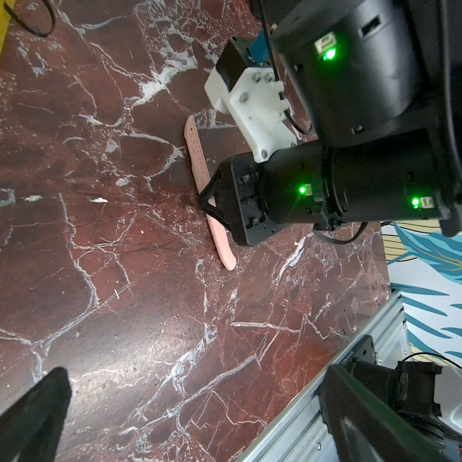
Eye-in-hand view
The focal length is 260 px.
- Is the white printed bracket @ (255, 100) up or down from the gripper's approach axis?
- up
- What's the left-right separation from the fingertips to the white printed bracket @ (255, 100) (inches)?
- right 1.9 inches
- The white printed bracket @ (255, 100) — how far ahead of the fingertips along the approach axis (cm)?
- about 16.5 centimetres
